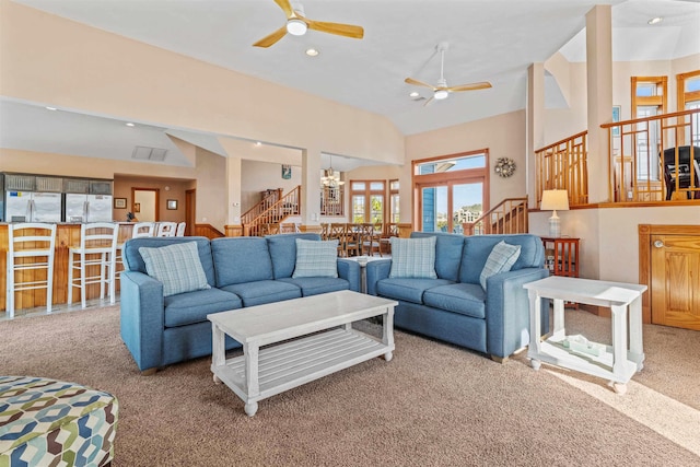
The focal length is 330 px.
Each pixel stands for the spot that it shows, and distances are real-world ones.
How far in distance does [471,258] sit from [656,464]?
1.99m

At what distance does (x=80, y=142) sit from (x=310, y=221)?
19.0 feet

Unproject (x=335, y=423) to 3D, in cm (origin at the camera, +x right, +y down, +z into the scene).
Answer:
(-8, 103, 179)

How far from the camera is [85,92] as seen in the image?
390 centimetres

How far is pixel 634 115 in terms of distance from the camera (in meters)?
6.56

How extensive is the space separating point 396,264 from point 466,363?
4.30 ft

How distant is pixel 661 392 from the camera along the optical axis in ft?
6.89

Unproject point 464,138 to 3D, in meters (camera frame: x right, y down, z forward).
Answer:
(2.56, -2.13, 7.38)

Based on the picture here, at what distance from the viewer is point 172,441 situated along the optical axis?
65.5 inches

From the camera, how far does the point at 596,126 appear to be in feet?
13.1

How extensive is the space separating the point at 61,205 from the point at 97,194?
75cm

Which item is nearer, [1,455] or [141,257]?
[1,455]

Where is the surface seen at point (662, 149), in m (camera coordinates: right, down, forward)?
(3.43, -0.93, 3.63)

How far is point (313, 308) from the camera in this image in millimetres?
2389

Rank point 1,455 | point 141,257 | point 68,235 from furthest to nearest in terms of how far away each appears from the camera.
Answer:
point 68,235
point 141,257
point 1,455

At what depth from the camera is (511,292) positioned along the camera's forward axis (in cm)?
255

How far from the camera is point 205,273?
3.09 m

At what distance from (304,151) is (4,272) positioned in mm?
4440

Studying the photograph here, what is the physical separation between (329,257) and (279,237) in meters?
0.63

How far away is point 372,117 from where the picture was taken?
7.38m

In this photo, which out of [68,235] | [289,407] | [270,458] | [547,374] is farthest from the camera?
[68,235]

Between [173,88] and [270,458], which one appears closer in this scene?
[270,458]

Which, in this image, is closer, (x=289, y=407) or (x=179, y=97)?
(x=289, y=407)
